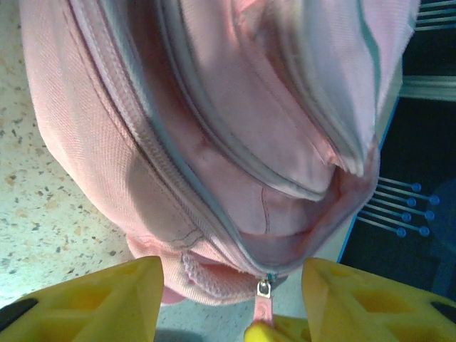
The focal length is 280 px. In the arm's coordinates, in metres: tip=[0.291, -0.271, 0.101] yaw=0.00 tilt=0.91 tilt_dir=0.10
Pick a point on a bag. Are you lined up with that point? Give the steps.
Bag: at (211, 122)
Going straight down, the gripper lands at: (175, 240)
Error right in the picture ~ 0.028 m
Error up in the picture ~ 0.041 m
Picture right, in the arm's axes = (cos(yaw), sin(yaw)) = (cos(0.00), sin(0.00)) = (1.000, 0.000)
Picture up, in the arm's axes = (-sin(yaw), cos(yaw)) = (0.000, 1.000)
Move = error right * picture right + error up * picture up = 0.028 * (1.000, 0.000) + 0.041 * (0.000, 1.000) = (0.028, 0.041) m
Goal = tip + move = (0.291, -0.271) + (0.028, 0.041) = (0.319, -0.230) m
Length of the move = sqrt(0.028**2 + 0.041**2) = 0.050 m
Lined up (within 0.02 m)? 0.050 >= 0.02, so no
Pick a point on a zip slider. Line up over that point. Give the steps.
Zip slider: at (263, 313)
Going straight down, the gripper lands at: (175, 240)
Error right in the picture ~ 0.039 m
Error up in the picture ~ -0.063 m
Picture right, in the arm's axes = (cos(yaw), sin(yaw)) = (cos(0.00), sin(0.00)) = (1.000, 0.000)
Picture up, in the arm's axes = (-sin(yaw), cos(yaw)) = (0.000, 1.000)
Move = error right * picture right + error up * picture up = 0.039 * (1.000, 0.000) + (-0.063) * (0.000, 1.000) = (0.039, -0.063) m
Goal = tip + move = (0.291, -0.271) + (0.039, -0.063) = (0.330, -0.334) m
Length of the move = sqrt(0.039**2 + (-0.063)**2) = 0.074 m
Already lined up (within 0.02 m)? 0.074 >= 0.02, so no
